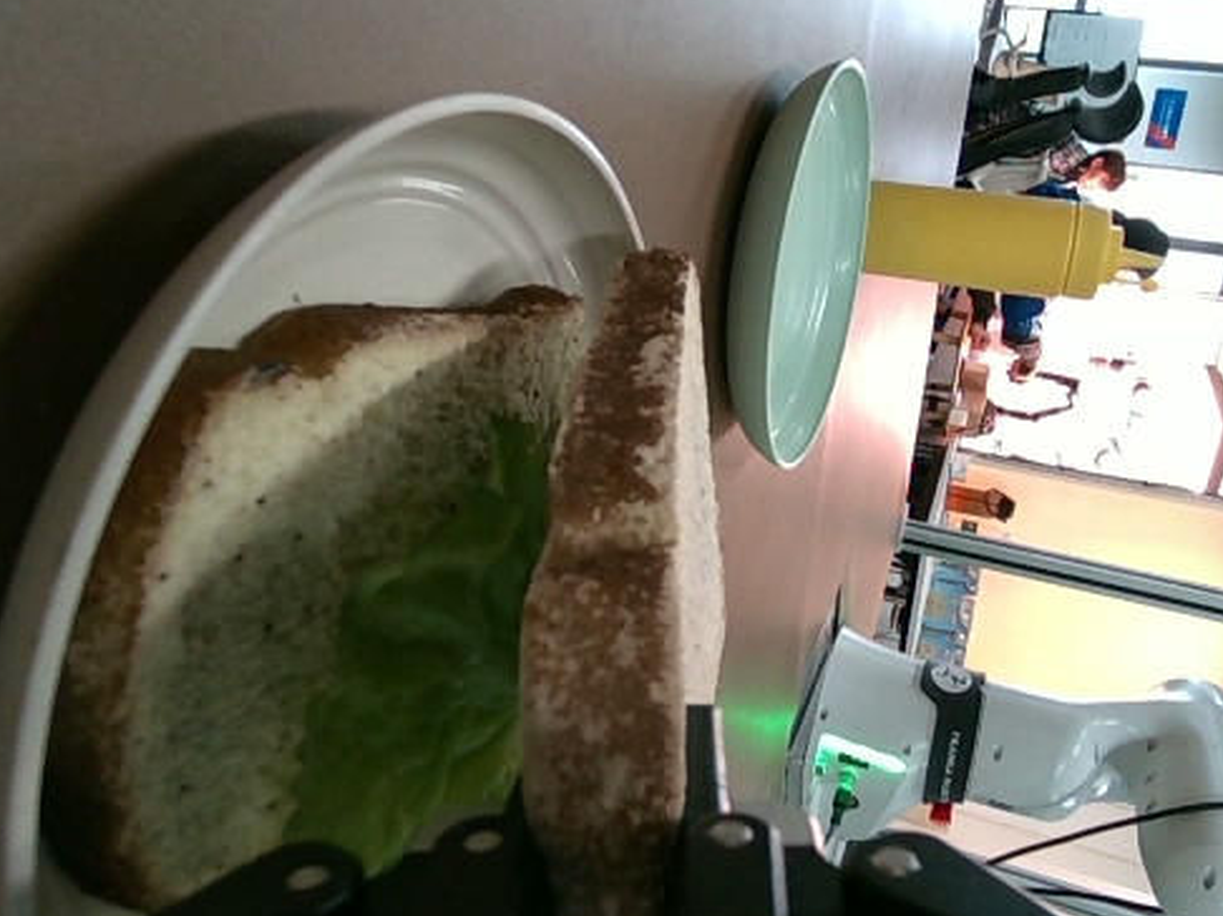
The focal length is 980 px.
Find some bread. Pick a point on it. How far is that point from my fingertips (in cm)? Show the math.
Where the fingertips would meet: at (631, 761), depth ≈ 16.4 cm
Bread: at (300, 451), depth ≈ 15.4 cm
Ahead = object depth − fingertip depth = 15.4 − 16.4 = -1.0 cm
Right of the fingertips ≈ -5.2 cm
Down from the fingertips ≈ -5.3 cm
Total distance = √(ahead² + right² + down²) = √((-1.0)² + (-5.2)² + (-5.3)²) = 7.5 cm
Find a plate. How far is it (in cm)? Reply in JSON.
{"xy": [821, 242], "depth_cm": 54.9}
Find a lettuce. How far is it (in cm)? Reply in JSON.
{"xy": [413, 741], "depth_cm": 17.9}
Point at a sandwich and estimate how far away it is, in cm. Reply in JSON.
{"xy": [413, 539], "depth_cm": 18.8}
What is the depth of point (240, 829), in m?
0.155
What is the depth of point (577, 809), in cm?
11.4
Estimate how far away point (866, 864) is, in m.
0.108
